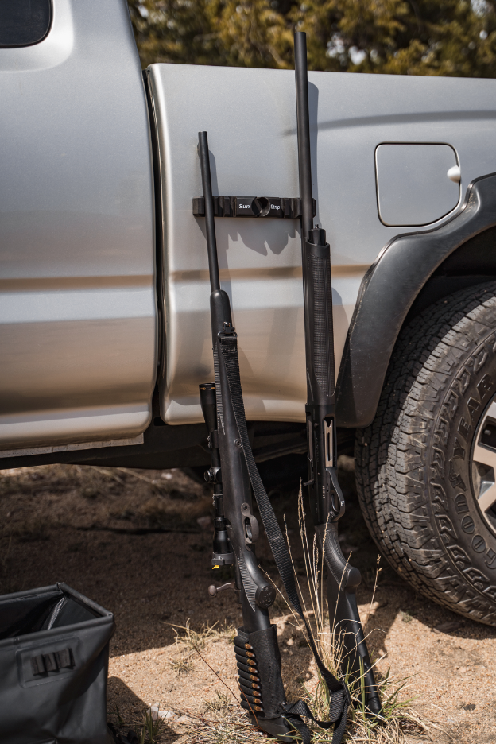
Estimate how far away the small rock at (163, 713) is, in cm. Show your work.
Edge pixels: (150, 707), (175, 717)
Physical size ≈ 7.2 cm
Apparent size = √((175 - 150)² + (717 - 707)²) = 27 px
Focal length ≈ 630 px
Depth = focal length · physical size / apparent size = 630 · 7.2 / 27 = 168.0 cm
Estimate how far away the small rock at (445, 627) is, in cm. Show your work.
Edge pixels: (434, 632), (461, 622)
Physical size ≈ 9.3 cm
Apparent size = √((461 - 434)² + (632 - 622)²) = 29 px
Depth = focal length · physical size / apparent size = 630 · 9.3 / 29 = 202.0 cm
